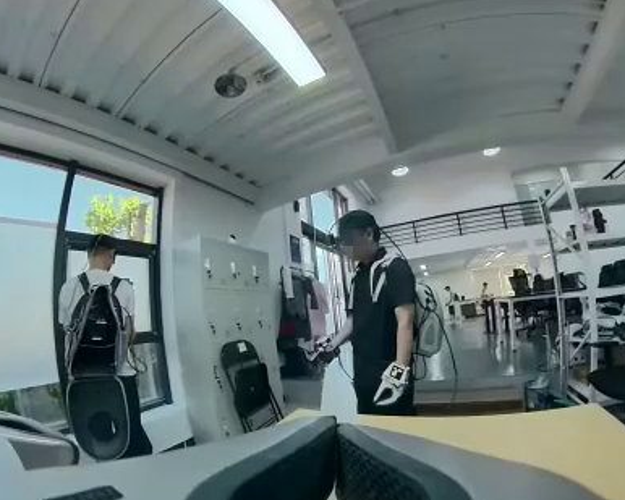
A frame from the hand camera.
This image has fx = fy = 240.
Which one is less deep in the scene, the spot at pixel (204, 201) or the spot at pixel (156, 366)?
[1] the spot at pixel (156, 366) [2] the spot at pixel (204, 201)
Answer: 1
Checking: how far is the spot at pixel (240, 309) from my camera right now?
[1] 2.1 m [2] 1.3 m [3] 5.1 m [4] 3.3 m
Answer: 1
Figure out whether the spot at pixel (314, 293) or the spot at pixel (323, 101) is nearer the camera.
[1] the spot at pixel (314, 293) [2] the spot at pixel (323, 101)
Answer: 2
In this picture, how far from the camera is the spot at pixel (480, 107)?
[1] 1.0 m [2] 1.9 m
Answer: 2
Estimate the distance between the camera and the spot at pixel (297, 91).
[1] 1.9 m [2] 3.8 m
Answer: 1
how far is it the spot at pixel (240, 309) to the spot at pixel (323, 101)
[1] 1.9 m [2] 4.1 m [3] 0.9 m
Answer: 1
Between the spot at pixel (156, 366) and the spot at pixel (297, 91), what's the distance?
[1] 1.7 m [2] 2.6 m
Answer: 2
